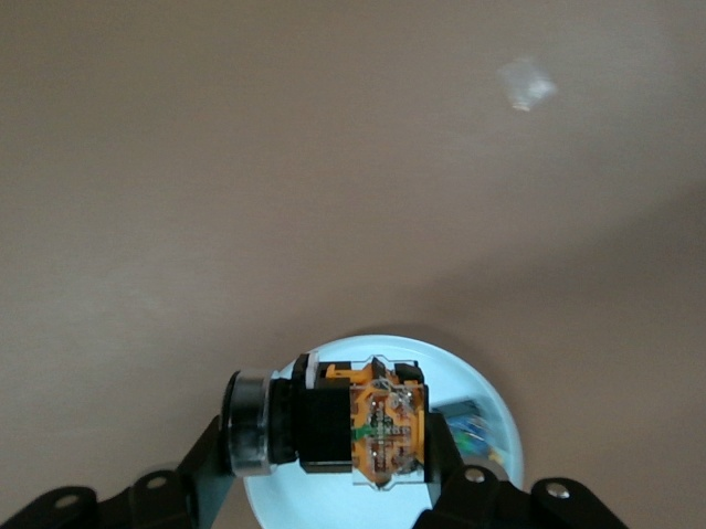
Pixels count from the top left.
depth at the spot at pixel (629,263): 11.0 inches
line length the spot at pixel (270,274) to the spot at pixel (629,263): 9.5 inches
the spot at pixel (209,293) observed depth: 11.7 inches
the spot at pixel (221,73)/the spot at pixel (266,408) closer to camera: the spot at pixel (266,408)
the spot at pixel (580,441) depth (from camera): 11.3 inches
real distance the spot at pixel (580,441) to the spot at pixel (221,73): 13.8 inches
